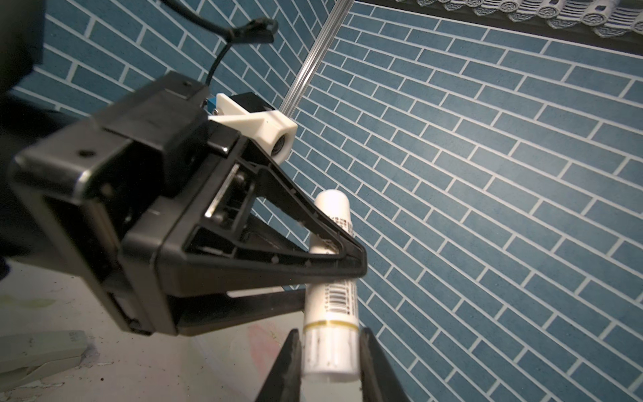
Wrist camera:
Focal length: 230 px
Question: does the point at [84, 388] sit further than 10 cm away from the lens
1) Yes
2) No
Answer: 1

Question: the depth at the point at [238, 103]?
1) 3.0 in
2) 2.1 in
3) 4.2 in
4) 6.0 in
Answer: 4

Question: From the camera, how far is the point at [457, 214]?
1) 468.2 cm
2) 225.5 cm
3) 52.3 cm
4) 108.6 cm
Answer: 3

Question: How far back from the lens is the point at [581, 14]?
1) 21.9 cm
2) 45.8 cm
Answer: 2

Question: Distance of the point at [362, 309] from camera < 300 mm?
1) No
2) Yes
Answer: 1

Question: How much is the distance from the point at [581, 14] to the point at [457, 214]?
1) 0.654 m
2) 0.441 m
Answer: 2

